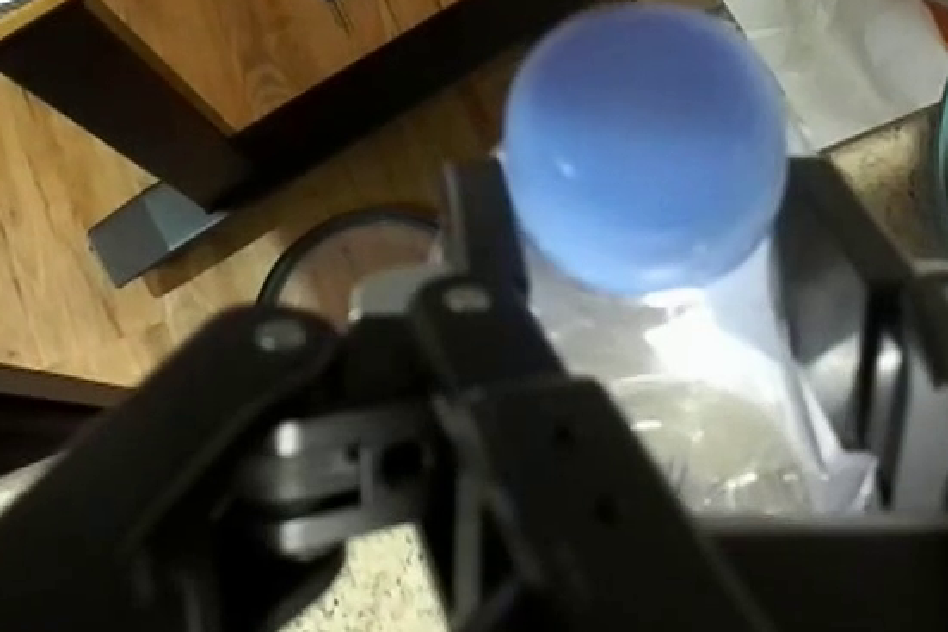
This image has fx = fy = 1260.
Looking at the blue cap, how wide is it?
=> roughly 3.3 cm
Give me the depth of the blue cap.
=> roughly 14.5 cm
